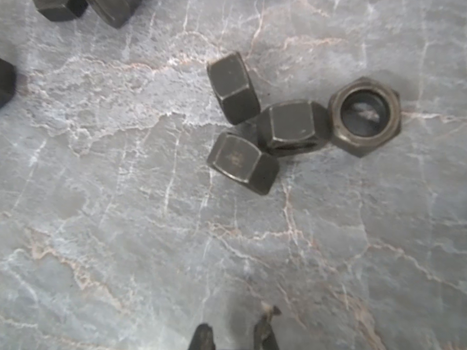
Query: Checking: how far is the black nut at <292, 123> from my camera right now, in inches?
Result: 3.7 inches or so.
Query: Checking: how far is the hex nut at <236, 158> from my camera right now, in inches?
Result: 3.8 inches or so.
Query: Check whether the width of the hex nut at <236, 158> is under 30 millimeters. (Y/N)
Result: Y
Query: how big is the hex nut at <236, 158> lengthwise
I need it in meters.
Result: 0.022 meters end to end.
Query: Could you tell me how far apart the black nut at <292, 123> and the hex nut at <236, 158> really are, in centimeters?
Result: That's roughly 1.9 centimeters.
